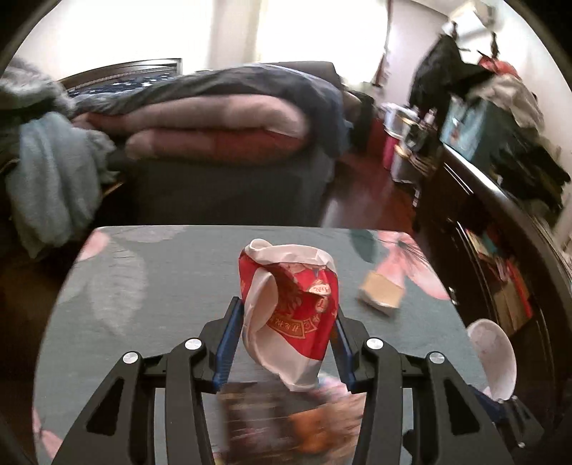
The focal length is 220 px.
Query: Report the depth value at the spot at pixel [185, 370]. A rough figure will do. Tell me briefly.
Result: Somewhere near 2 inches.
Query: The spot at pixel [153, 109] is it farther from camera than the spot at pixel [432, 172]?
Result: No.
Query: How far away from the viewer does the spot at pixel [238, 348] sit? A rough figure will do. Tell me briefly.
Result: Roughly 7 inches.
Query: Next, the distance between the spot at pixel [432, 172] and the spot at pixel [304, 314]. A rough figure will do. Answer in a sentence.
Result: They're about 57 inches apart.
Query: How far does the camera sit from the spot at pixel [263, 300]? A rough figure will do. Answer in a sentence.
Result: I'd estimate 4 inches.
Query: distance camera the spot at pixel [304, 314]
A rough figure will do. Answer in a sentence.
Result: The spot at pixel [304, 314] sits about 4 inches away.
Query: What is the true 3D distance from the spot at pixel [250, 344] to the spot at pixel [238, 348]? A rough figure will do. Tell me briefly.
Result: Looks like 4 inches.
